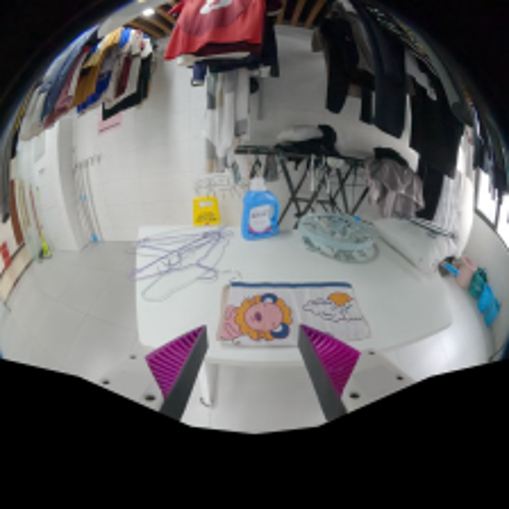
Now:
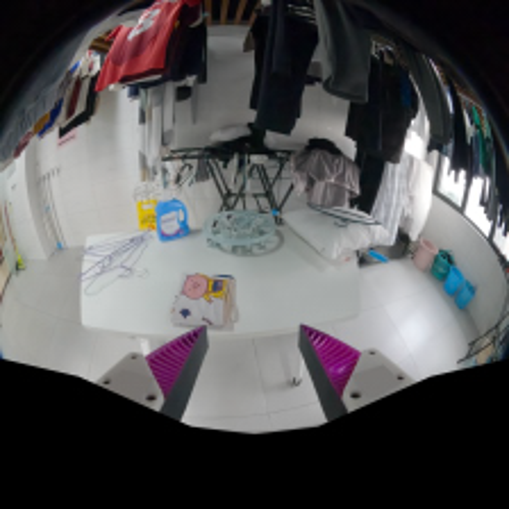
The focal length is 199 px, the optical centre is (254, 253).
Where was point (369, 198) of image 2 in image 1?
[430, 212]
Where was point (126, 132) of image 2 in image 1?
[181, 123]
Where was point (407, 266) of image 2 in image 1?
[451, 284]
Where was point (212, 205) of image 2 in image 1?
hidden
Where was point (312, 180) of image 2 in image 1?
[385, 189]
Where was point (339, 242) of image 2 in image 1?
[433, 252]
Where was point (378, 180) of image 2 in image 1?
[438, 194]
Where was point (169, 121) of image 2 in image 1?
[243, 110]
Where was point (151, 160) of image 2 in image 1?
[221, 150]
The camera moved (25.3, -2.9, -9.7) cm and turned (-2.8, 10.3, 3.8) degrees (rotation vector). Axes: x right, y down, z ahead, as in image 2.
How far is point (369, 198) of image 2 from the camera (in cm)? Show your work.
In image 1: (430, 212)
Lens distortion: too large to triangulate
Depth ≈ 148.4 cm
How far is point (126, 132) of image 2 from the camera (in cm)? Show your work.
In image 1: (181, 123)
Lens distortion: too large to triangulate
Depth ≈ 130.8 cm
